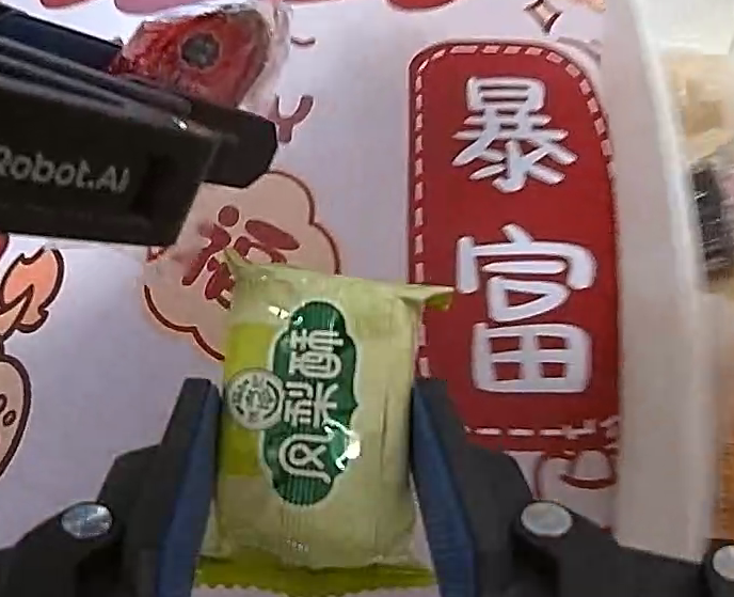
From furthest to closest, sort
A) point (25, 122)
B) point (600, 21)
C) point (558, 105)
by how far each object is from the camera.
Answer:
1. point (600, 21)
2. point (558, 105)
3. point (25, 122)

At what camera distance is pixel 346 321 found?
0.117 meters

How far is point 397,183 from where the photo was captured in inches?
10.61

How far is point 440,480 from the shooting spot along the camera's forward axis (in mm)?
95

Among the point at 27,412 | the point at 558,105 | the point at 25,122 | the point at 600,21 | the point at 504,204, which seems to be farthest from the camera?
the point at 600,21

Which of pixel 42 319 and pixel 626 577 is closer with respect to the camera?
pixel 626 577

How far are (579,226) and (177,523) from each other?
213 millimetres

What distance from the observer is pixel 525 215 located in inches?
10.13

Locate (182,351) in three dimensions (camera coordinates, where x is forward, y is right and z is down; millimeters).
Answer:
(237, -68, 21)

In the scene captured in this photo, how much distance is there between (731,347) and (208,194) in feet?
0.695

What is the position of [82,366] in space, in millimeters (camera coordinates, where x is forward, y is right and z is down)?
(236, -110, 29)

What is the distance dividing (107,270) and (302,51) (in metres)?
0.150

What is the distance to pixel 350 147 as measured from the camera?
0.281m

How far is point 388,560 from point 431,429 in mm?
25

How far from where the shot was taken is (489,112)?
0.939 ft

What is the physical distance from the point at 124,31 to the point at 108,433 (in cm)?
23.8

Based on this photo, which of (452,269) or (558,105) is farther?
(558,105)

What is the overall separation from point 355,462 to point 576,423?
0.130m

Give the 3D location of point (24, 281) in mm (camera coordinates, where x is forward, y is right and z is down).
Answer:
(256, -149, -5)

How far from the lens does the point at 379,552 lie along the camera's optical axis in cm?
10.6

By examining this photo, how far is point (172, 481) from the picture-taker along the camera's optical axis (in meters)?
0.086

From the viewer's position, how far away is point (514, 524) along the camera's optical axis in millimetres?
80
